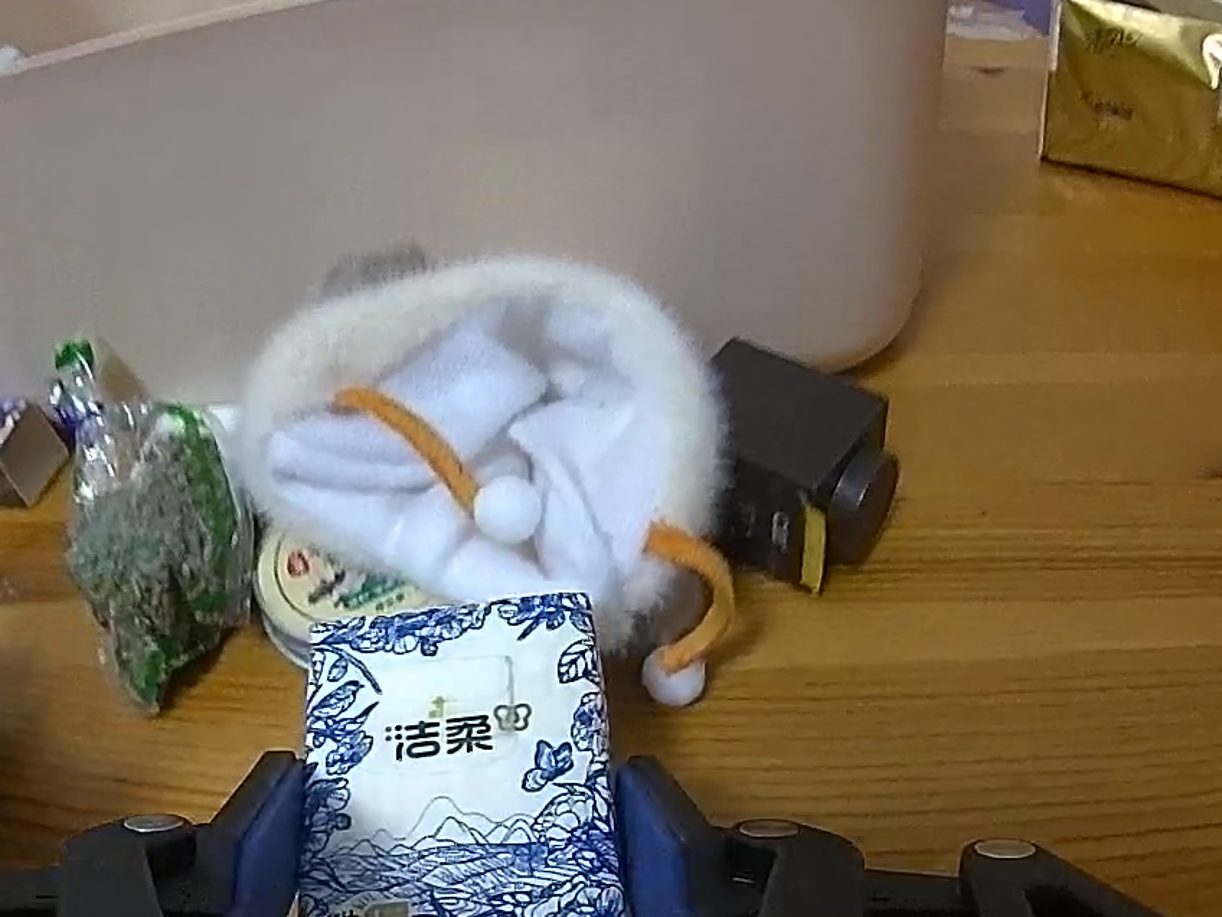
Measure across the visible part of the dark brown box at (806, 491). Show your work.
Actual size ≈ 4.8 cm
Opposite edges: (803, 365), (810, 592)
Size in the image = √((810 - 803)² + (592 - 365)²) = 227 px
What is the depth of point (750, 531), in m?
0.216
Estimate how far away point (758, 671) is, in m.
0.208
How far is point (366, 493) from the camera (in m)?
0.206
